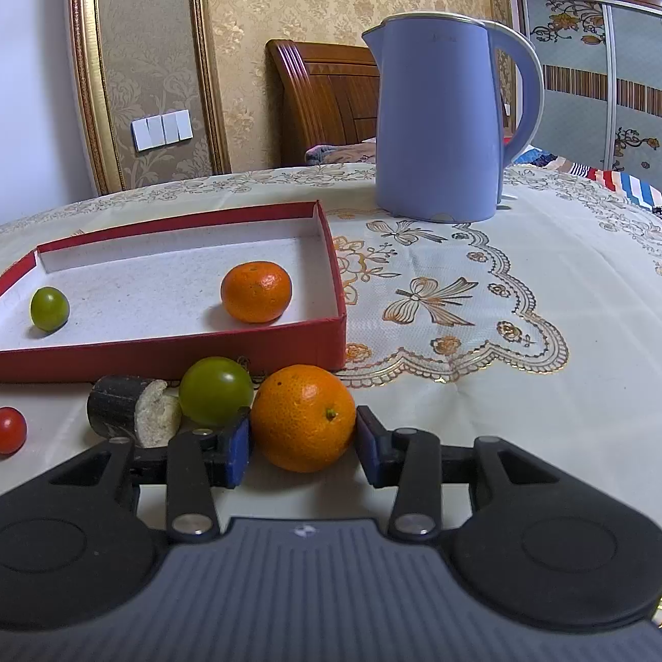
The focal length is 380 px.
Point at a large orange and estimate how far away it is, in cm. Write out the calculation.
Pixel: (304, 412)
Edges: (291, 470), (314, 366)
Apparent span = √((314 − 291)² + (470 − 366)²) = 107 px
Physical span ≈ 3.7 cm
Depth = focal length × physical span / apparent span = 380 × 3.7 / 107 = 13.1 cm
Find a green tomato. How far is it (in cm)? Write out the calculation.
Pixel: (216, 385)
Edges: (184, 413), (243, 368)
Apparent span = √((243 − 184)² + (413 − 368)²) = 74 px
Physical span ≈ 3.4 cm
Depth = focal length × physical span / apparent span = 380 × 3.4 / 74 = 17.5 cm
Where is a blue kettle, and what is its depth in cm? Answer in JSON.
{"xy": [442, 155], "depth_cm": 34.2}
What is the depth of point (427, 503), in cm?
6.3
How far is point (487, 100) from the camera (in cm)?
31.3
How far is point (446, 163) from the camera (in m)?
0.345
